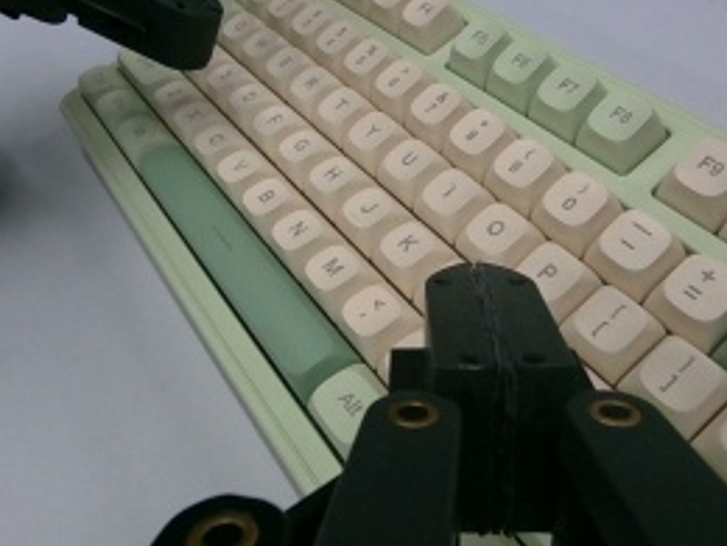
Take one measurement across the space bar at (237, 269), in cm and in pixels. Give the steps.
Physical size ≈ 1.6 cm
Endpoints: (219, 283), (266, 248)
Size in the image = √((266 - 219)² + (283 - 248)²) = 59 px
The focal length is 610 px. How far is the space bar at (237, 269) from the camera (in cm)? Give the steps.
Distance from the camera = focal length × physical size / size in the image = 610 × 1.6 / 59 = 16.5 cm
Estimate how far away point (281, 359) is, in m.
0.154
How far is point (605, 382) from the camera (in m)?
0.135
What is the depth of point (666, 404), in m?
0.124
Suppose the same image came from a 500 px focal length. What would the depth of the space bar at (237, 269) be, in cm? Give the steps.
Distance from the camera = focal length × physical size / size in the image = 500 × 1.6 / 59 = 13.6 cm
